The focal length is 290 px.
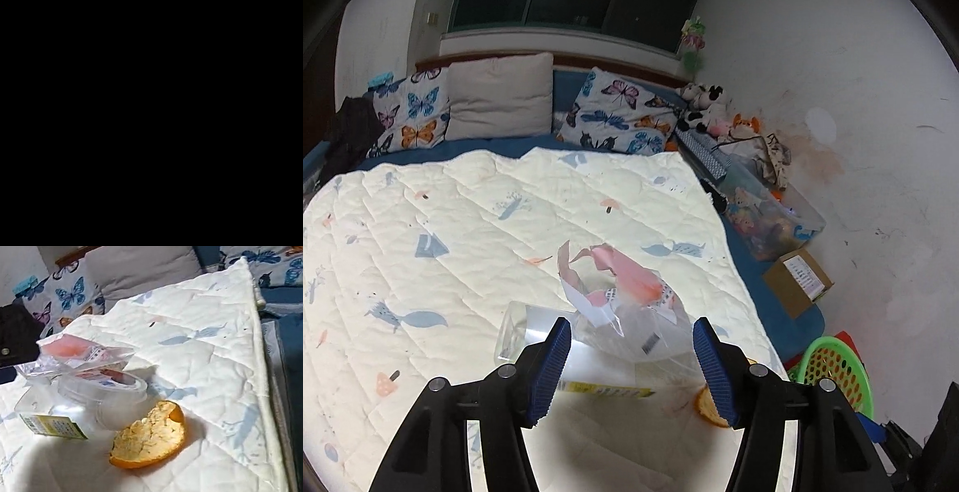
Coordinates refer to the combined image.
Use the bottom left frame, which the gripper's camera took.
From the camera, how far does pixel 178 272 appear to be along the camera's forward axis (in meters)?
1.474

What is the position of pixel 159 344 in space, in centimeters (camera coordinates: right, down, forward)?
(1.1, -3.3, 39.9)

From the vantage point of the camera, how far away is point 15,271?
6.337ft

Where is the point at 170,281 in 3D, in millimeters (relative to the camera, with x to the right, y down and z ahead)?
(85, -463, 1493)

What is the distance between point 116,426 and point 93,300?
1541 millimetres

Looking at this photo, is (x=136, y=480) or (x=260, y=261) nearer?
(x=136, y=480)

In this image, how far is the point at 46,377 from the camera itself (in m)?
0.262

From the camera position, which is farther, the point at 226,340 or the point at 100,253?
the point at 100,253

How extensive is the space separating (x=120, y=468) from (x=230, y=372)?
5.55 inches

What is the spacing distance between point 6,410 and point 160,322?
0.298m

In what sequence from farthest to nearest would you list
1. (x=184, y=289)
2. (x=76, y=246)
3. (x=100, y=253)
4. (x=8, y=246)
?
(x=76, y=246), (x=8, y=246), (x=100, y=253), (x=184, y=289)

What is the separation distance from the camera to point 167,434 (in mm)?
234

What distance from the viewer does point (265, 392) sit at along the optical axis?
248 millimetres

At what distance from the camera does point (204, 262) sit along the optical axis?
59.98 inches

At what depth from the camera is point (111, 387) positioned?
10.34 inches

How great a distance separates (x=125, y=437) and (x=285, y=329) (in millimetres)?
798

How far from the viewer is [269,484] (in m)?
0.170
